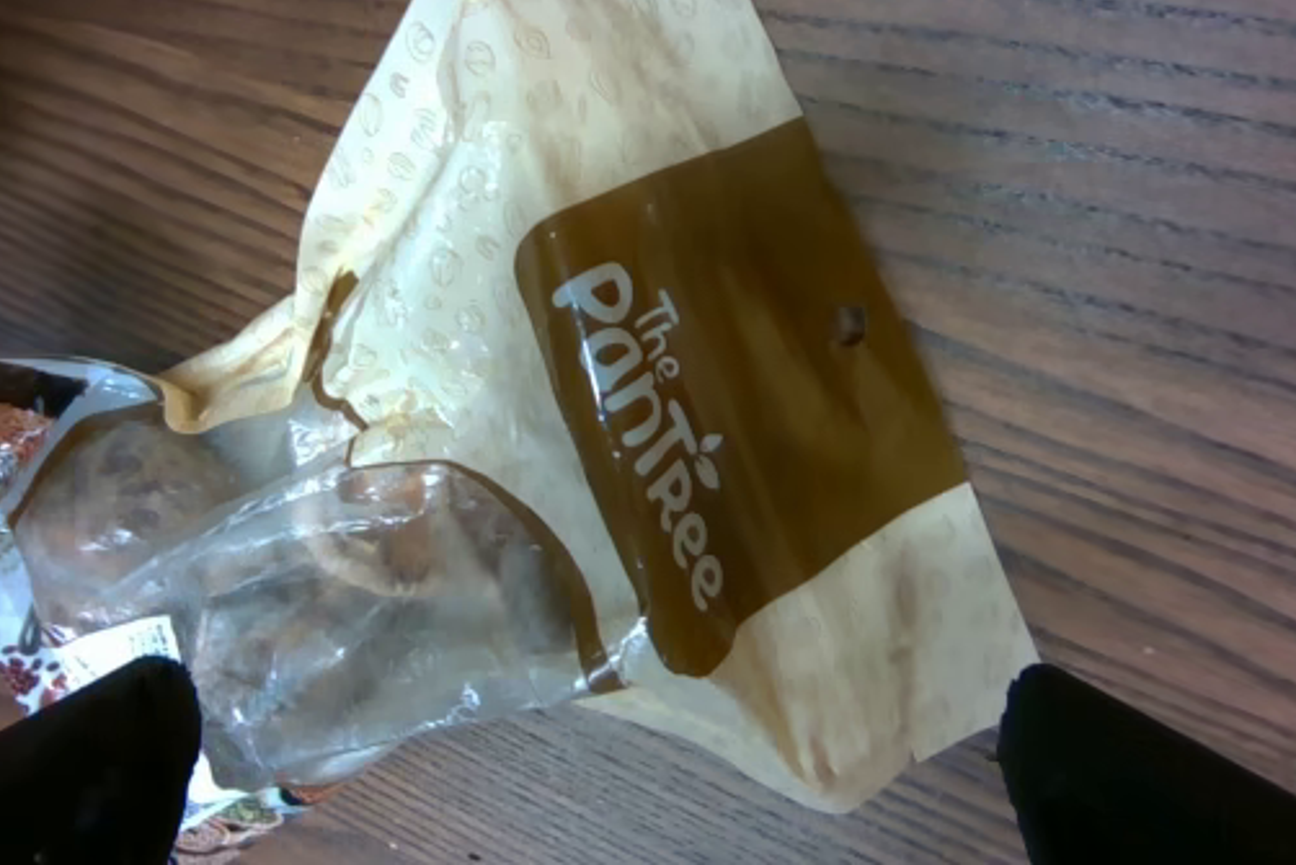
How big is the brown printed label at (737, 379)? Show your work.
Real size: about 6.7 cm
Edge pixels: (655, 173), (815, 573)
Apparent size = sqrt((815 - 655)^2 + (573 - 173)^2) = 431 px
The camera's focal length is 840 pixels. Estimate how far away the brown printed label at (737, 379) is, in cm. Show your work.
Distance = focal length * real size / apparent size = 840 * 6.7 / 431 = 13.1 cm
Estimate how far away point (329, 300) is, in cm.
16.0
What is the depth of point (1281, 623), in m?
0.137
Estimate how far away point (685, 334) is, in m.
0.122
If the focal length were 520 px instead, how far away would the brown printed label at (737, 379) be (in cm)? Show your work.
Distance = focal length * real size / apparent size = 520 * 6.7 / 431 = 8.1 cm
